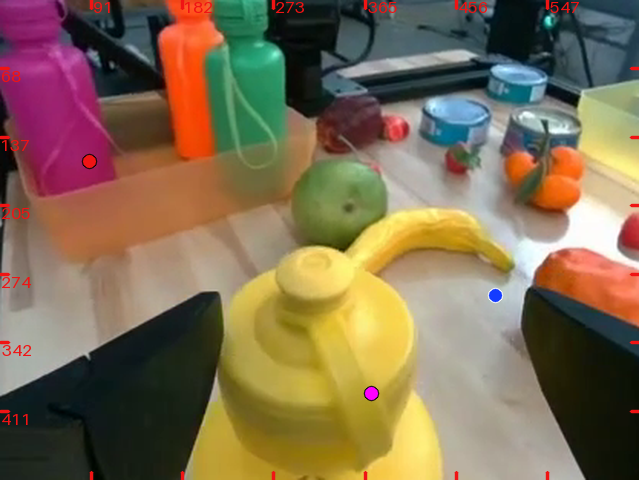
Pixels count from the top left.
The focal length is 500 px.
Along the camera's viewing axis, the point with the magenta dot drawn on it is 102 millimetres out.
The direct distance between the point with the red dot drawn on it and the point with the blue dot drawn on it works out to 368 millimetres.
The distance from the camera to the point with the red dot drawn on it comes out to 455 millimetres.
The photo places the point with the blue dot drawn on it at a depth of 384 millimetres.
